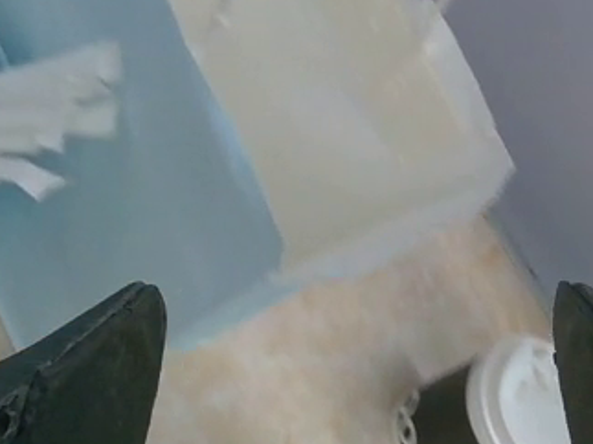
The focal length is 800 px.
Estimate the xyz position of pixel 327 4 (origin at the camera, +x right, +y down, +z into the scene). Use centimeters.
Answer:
(1.4, -9.3, 33.8)

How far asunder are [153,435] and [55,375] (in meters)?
0.388

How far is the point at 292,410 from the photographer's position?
52.5 cm

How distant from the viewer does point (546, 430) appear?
0.476 m

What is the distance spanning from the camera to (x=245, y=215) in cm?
24.8

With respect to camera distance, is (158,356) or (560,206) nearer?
(158,356)

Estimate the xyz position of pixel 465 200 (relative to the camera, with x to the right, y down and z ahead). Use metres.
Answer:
(0.067, -0.008, 0.311)

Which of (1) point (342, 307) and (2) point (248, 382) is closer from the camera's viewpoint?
(2) point (248, 382)

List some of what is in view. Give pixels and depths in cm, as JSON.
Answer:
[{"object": "lidded cup", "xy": [492, 410], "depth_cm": 46.6}]

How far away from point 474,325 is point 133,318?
0.540m

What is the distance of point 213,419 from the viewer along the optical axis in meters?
0.495

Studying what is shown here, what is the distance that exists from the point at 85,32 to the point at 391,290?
14.46 inches

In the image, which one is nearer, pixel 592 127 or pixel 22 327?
pixel 22 327

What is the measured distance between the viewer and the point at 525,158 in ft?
2.384

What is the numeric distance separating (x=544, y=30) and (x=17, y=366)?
639mm

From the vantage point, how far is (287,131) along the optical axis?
34.6cm

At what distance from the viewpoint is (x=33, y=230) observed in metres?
0.384

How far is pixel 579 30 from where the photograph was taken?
0.642 m
